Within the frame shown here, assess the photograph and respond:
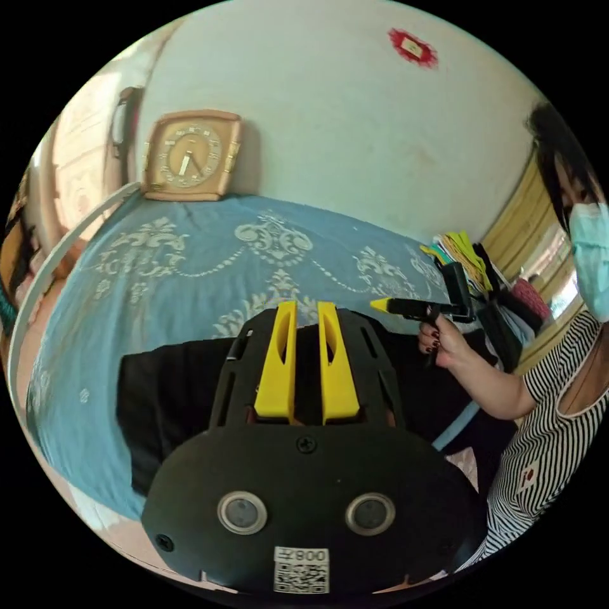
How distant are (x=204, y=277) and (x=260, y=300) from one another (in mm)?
167

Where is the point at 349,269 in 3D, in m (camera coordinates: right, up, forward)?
(0.158, 0.154, 0.634)

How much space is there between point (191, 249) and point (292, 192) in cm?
63.4

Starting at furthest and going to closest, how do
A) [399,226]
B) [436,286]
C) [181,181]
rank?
1. [399,226]
2. [436,286]
3. [181,181]

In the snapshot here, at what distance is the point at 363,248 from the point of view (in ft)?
2.53

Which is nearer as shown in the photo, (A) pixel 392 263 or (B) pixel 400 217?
(A) pixel 392 263

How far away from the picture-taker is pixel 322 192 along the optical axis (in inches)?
33.54

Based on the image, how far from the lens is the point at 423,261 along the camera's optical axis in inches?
39.04

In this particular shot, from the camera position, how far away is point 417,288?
732 mm

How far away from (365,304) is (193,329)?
476 mm

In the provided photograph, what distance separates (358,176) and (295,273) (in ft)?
2.43

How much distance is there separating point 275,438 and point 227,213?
80.2cm

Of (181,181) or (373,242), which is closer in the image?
(181,181)

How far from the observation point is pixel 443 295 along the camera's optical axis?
0.80 m

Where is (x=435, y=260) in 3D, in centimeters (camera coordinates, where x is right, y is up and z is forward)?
(92.0, 36.3, 105.1)

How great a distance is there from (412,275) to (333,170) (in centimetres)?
67.5

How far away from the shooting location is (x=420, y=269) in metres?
0.89

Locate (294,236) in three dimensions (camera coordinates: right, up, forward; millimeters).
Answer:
(-44, 288, 658)

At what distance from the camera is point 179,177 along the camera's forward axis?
0.56 m

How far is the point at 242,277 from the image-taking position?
0.47 m

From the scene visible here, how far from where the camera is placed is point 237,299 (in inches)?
16.57

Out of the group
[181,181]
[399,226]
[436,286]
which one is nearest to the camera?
[181,181]
